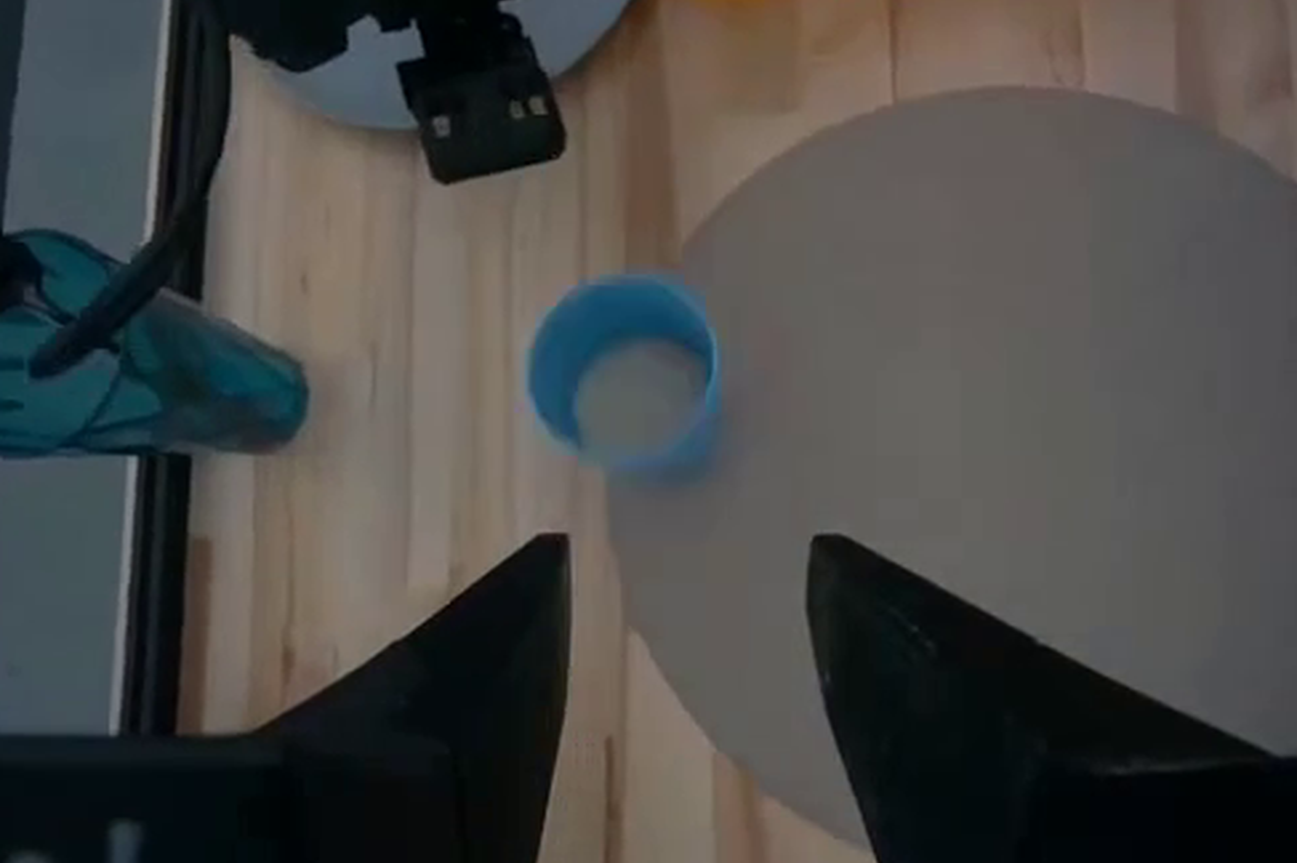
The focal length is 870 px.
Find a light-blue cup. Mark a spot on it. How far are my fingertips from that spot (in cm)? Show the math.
Where the fingertips would meet: at (706, 582), depth ~ 11.0 cm
Light-blue cup: at (616, 312), depth ~ 41.9 cm
Ahead = object depth - fingertip depth = 41.9 - 11.0 = 30.9 cm
Right of the fingertips ~ -1.5 cm
Down from the fingertips ~ -7.7 cm
Distance = sqrt(ahead**2 + right**2 + down**2) = sqrt(30.9**2 + (-1.5)**2 + (-7.7)**2) = 31.9 cm
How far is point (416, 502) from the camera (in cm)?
45.4
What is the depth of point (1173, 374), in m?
0.395
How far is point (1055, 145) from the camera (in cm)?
41.8
